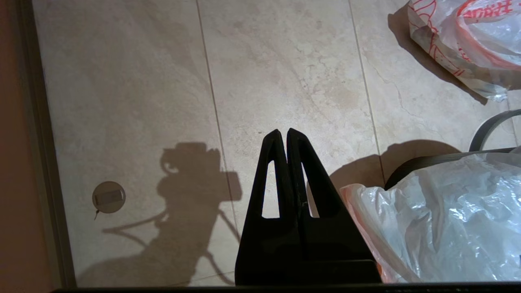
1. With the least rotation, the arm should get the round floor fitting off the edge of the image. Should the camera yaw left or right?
right
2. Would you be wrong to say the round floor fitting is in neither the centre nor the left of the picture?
yes
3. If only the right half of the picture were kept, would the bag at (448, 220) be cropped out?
no
